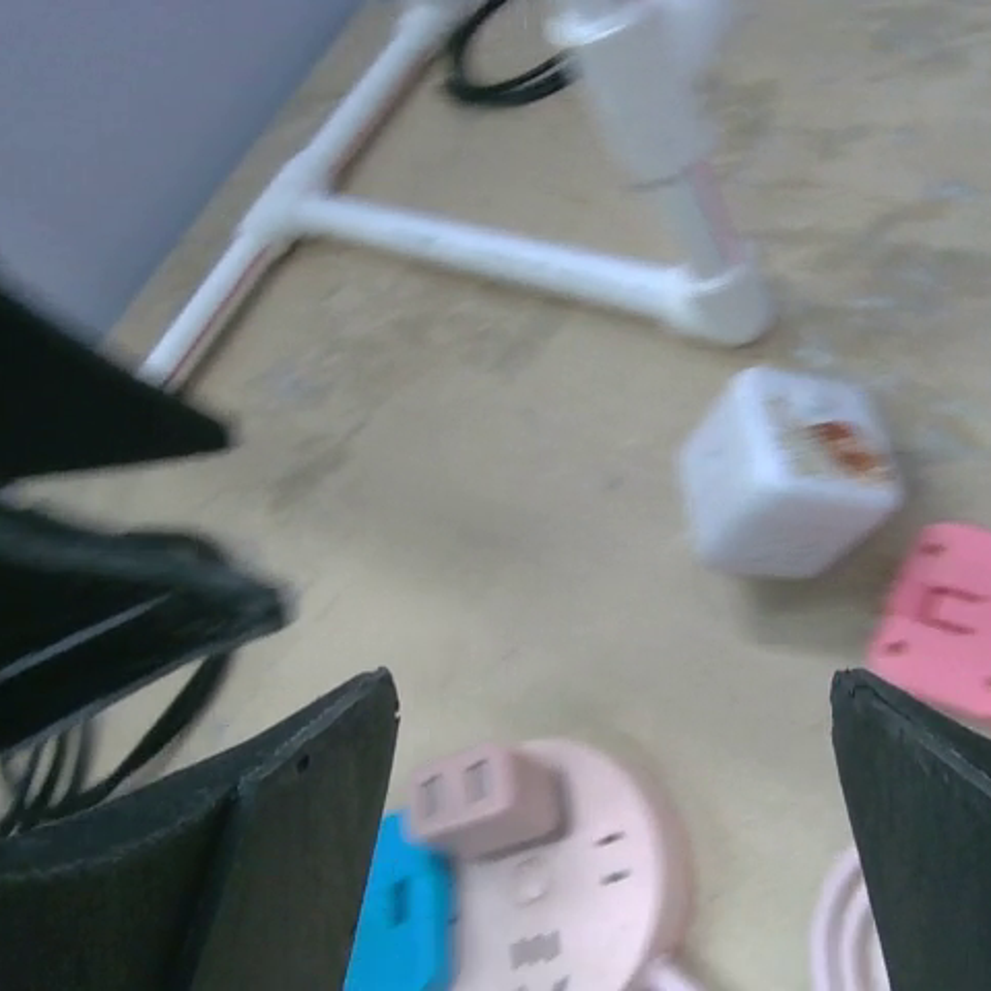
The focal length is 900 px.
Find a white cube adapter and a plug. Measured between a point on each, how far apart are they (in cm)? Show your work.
White cube adapter: at (787, 473), depth ≈ 29.8 cm
Plug: at (484, 804), depth ≈ 28.7 cm
Offset in the image plane ≈ 14.6 cm
Depth offset = 29.8 − 28.7 = 1.1 cm
Straight-line distance = √(offset in the image plane² + depth offset²) = √(14.6² + 1.1²) = 14.6 cm
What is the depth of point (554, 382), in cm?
45.9
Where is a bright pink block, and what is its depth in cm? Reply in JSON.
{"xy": [965, 645], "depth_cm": 30.7}
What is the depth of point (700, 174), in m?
0.334
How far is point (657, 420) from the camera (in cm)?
42.3
